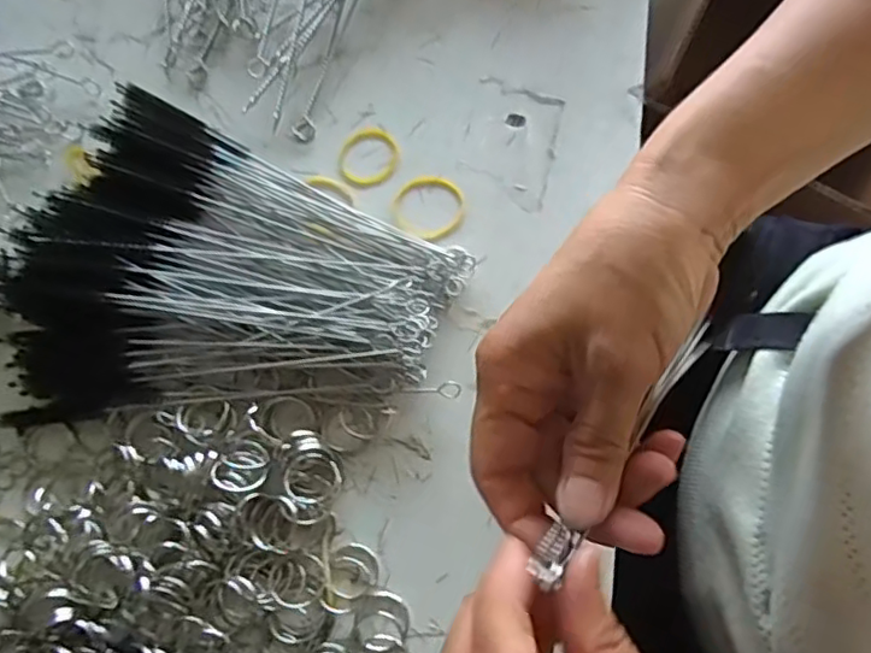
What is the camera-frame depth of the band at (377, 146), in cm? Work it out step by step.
Edge pixels: (368, 126), (368, 190)
Physical size across the line of sight ≈ 3.5 cm
Size in the image = 190 - 126 = 64 px
Focal length ≈ 690 px
Depth = focal length · physical size / size in the image = 690 · 3.5 / 64 = 37.7 cm
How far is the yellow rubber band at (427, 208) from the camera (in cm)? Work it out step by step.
Edge pixels: (390, 209), (466, 209)
Physical size across the line of sight ≈ 4.0 cm
Size in the image = 466 - 390 = 76 px
Depth = focal length · physical size / size in the image = 690 · 4.0 / 76 = 36.3 cm
